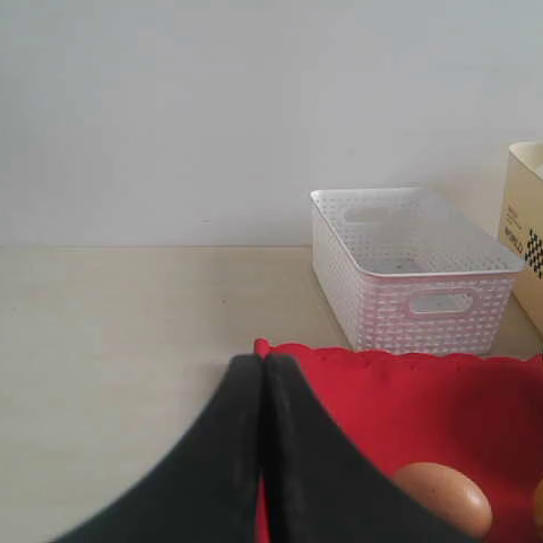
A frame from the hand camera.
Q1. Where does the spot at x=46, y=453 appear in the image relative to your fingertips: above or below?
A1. Below

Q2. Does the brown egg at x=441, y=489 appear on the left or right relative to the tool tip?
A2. right

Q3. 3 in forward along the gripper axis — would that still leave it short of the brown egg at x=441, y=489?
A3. Yep

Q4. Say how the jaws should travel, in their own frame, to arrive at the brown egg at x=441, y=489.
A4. Right 3.7 in, down 6.2 in, forward 5.4 in

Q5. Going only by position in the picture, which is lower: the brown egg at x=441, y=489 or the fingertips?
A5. The brown egg at x=441, y=489

